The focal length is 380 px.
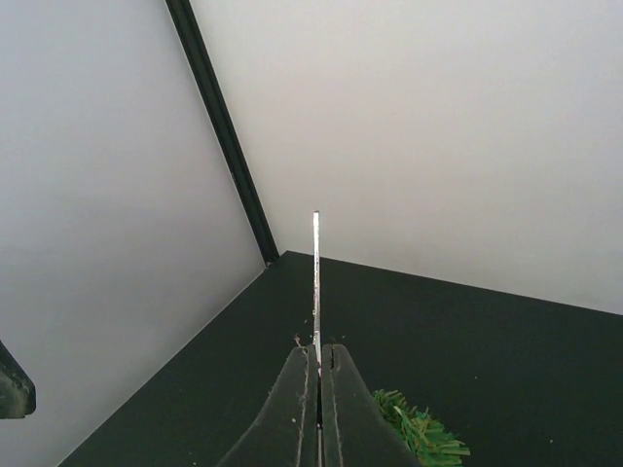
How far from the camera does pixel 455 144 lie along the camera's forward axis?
1.787 feet

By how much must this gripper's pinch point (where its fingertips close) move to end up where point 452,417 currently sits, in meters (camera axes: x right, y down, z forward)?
(0.179, 0.197, 0.379)

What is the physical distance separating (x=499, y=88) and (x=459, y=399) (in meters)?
0.401

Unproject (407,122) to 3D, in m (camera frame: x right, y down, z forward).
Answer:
(0.149, -0.168, 0.568)

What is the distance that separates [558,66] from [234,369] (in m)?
0.622

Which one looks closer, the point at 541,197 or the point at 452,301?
the point at 541,197

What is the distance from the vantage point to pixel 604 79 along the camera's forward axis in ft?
1.338

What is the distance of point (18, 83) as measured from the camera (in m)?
0.528

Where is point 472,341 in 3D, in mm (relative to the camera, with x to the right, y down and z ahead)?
(246, 159, 565)

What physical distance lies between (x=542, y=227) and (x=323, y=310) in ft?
1.249

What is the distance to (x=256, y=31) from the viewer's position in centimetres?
63.4

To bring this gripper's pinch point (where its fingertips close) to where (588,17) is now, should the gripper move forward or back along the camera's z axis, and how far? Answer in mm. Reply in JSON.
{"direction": "forward", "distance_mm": 293}

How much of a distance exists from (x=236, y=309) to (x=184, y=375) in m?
0.165

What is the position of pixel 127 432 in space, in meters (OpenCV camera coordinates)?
(-0.282, 0.309, 0.588)

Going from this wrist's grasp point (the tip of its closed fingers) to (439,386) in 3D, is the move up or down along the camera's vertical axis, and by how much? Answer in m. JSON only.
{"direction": "down", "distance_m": 0.174}

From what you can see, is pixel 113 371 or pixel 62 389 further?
pixel 113 371

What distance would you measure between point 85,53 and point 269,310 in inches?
21.14

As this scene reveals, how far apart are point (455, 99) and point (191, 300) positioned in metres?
0.621

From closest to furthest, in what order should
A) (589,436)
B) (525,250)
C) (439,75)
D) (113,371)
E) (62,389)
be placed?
(589,436), (439,75), (525,250), (62,389), (113,371)

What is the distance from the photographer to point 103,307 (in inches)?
26.01

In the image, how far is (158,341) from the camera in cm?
75.3

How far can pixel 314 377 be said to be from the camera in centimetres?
7.8

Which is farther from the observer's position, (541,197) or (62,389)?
(62,389)

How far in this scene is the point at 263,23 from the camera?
0.618m

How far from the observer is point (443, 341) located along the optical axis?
0.577 metres

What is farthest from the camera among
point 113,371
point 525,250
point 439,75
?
point 113,371

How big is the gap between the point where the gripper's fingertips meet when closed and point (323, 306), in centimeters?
62.9
